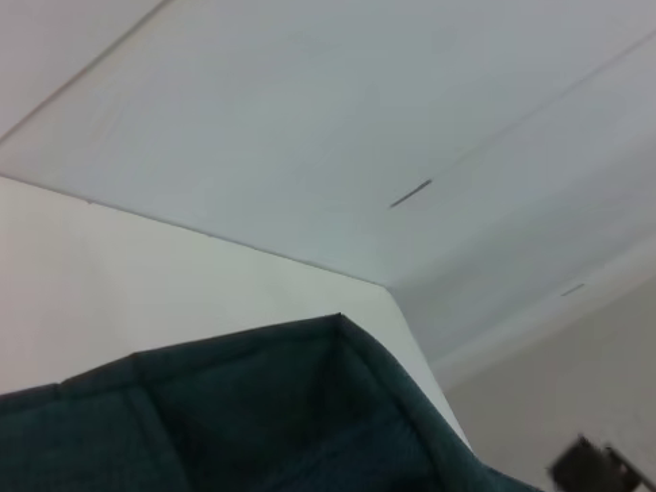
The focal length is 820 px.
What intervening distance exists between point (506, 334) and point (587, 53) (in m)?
0.841

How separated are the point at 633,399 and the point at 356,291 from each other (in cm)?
81.9

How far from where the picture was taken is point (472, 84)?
597 mm

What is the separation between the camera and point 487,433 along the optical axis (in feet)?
5.145

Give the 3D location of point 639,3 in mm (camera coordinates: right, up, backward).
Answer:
(219, 171, -587)

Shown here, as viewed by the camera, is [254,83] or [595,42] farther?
[595,42]

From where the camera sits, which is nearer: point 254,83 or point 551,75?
point 254,83

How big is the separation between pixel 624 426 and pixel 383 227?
902 mm

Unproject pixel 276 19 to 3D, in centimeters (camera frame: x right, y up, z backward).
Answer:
(-2.8, 12.3, -44.9)

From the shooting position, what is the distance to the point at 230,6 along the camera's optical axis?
0.425 meters

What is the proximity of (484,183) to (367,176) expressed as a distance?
0.161m

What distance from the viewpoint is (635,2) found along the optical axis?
58.3cm

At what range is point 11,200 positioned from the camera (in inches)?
18.59

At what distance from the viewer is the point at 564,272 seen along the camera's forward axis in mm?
1208

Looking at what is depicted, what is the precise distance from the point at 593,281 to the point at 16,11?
1118 mm

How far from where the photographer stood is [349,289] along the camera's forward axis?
857 millimetres

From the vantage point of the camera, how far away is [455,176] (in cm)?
73.6

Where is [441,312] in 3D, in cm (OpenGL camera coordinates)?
(15.8, -9.3, -114.5)

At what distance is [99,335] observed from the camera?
0.473m

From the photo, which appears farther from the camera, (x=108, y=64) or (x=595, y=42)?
(x=595, y=42)

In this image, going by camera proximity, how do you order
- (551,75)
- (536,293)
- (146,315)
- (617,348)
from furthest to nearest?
(617,348), (536,293), (551,75), (146,315)

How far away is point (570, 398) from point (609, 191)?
669 millimetres

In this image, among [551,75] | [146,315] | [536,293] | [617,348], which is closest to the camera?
[146,315]
